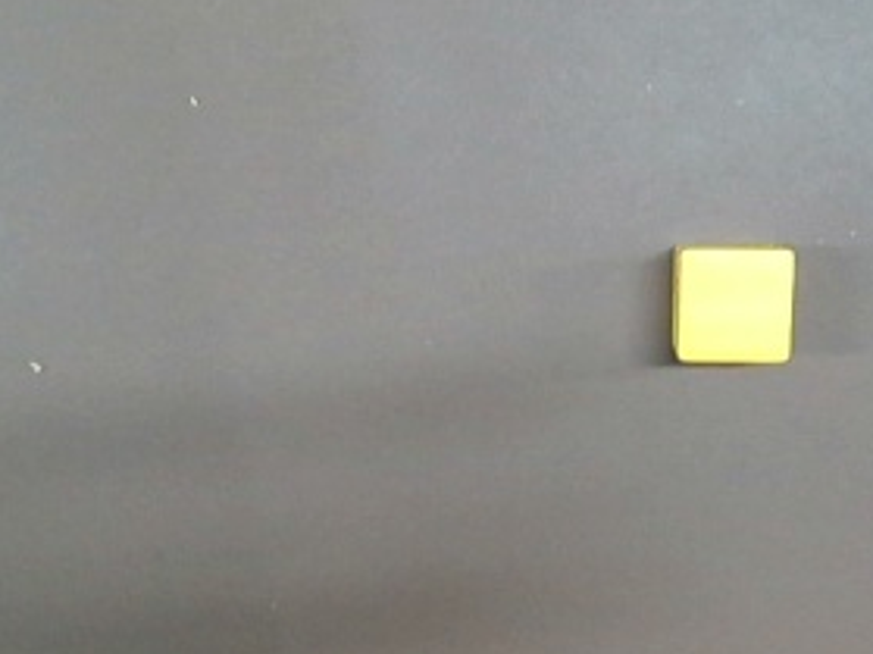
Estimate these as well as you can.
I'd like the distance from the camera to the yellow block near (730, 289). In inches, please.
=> 21.2 in
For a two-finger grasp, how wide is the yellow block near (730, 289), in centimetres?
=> 5.3 cm
